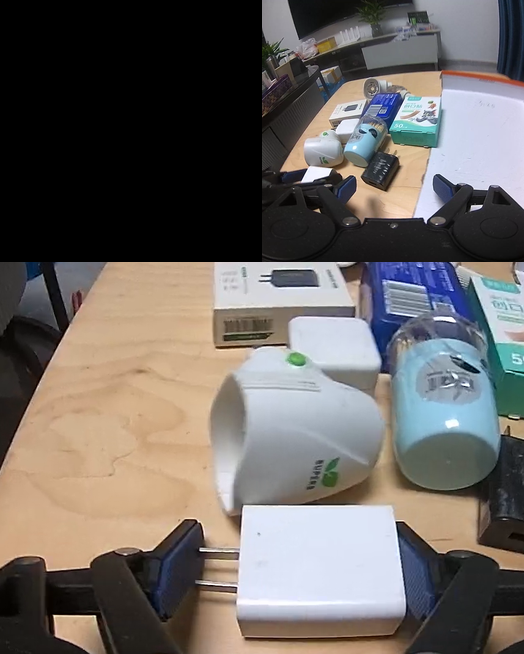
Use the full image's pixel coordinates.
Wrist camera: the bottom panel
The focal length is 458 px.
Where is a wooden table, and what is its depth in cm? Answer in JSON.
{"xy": [115, 407], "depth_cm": 20.0}
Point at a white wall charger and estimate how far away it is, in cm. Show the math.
Location: (320, 572)
Edge pixels: (238, 572), (402, 572)
Size in the image = 402 - 238 = 164 px
Actual size ≈ 4.7 cm
Depth = focal length · actual size / size in the image = 458 · 4.7 / 164 = 13.1 cm
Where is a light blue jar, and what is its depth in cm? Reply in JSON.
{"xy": [441, 407], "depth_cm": 16.1}
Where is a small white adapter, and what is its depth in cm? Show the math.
Location: (334, 351)
Edge pixels: (288, 324), (381, 364)
Size in the image = √((381 - 288)² + (364 - 324)²) = 101 px
Actual size ≈ 4.7 cm
Depth = focal length · actual size / size in the image = 458 · 4.7 / 101 = 21.3 cm
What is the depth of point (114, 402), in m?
0.20
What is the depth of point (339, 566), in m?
0.13
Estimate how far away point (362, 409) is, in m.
0.15
